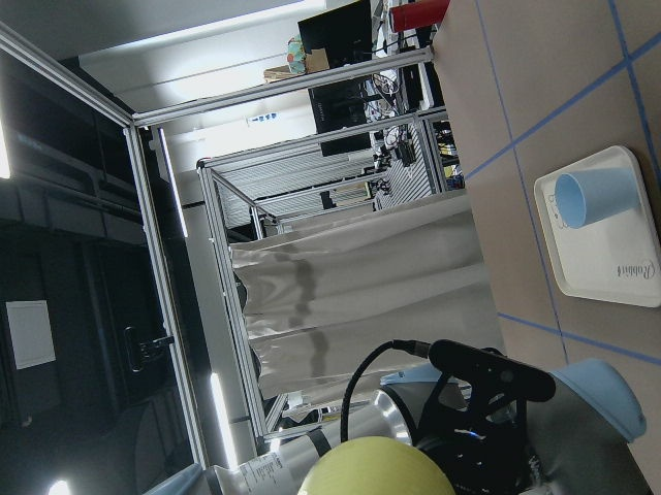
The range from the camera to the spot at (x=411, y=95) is eighty-three inches.
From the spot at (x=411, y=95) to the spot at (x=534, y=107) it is fifty-two inches.
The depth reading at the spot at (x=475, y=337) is seventy-five inches.
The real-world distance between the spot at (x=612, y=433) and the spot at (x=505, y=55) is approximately thirty inches.
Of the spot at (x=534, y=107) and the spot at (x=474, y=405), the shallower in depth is the spot at (x=474, y=405).
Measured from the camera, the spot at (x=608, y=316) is thirty inches away.
